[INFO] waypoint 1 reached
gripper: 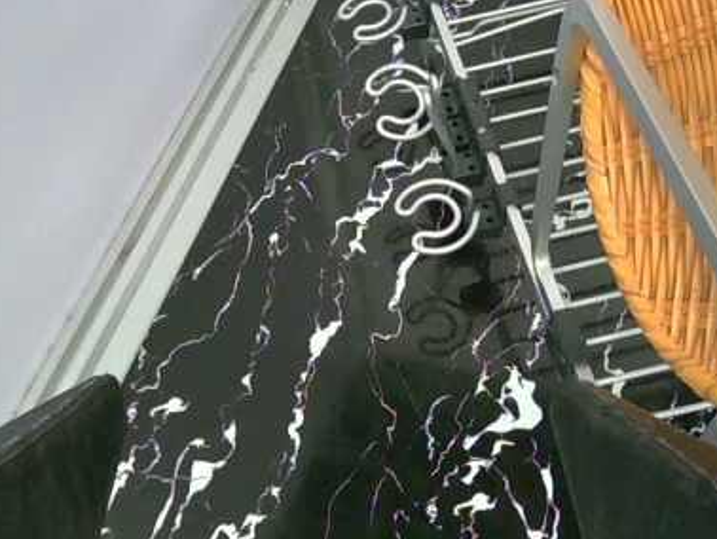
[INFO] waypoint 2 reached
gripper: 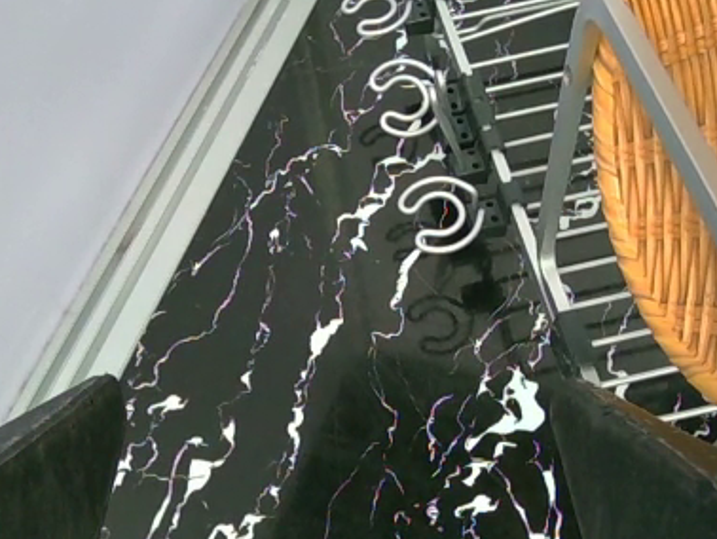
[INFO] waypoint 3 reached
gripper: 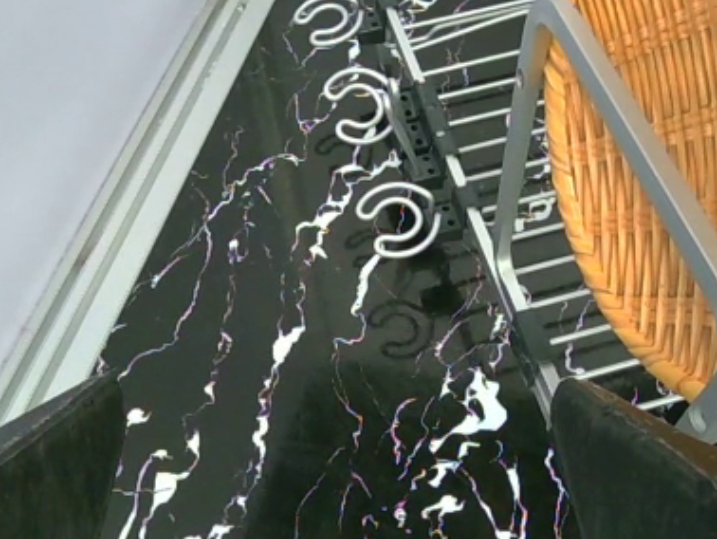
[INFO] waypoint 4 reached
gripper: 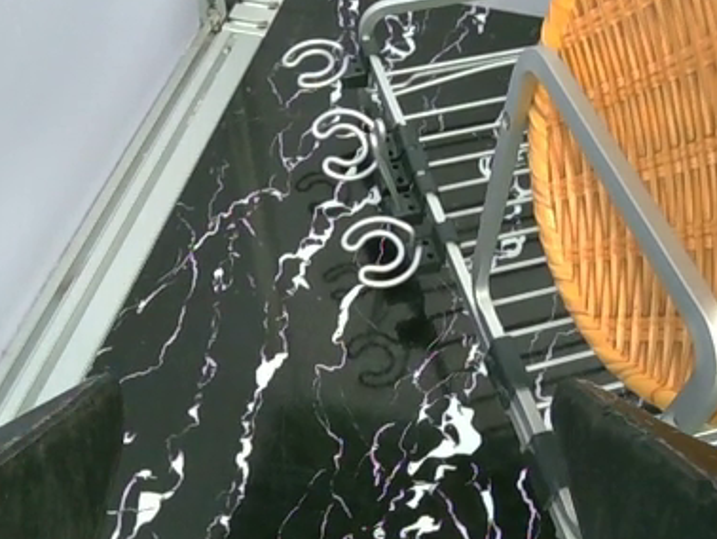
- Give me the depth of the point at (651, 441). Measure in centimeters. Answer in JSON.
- {"result_cm": 10.5}
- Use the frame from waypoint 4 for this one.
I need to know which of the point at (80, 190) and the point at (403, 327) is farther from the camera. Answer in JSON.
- {"result": "point at (80, 190)"}
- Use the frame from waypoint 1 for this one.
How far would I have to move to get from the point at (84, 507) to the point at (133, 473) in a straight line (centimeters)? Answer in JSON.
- {"result_cm": 32.5}
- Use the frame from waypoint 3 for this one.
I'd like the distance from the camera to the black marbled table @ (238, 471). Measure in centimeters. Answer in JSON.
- {"result_cm": 41.5}
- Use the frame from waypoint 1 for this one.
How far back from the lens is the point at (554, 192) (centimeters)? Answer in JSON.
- {"result_cm": 34.0}
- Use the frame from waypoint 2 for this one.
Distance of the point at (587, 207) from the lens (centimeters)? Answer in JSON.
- {"result_cm": 48.4}
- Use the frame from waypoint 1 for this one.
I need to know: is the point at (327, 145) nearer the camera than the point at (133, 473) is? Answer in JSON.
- {"result": false}
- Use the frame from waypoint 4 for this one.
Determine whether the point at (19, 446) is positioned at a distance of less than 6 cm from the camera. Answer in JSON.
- {"result": false}
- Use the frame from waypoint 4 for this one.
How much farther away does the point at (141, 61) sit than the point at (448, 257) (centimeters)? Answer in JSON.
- {"result_cm": 18.5}
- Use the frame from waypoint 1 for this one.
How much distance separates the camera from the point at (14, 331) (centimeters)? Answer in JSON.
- {"result_cm": 48.8}
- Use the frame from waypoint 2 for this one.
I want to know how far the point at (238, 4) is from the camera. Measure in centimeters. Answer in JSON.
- {"result_cm": 66.4}
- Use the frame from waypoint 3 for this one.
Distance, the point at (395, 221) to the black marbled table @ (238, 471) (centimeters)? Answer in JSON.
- {"result_cm": 19.4}
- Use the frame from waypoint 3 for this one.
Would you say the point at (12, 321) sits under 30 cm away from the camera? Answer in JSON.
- {"result": false}
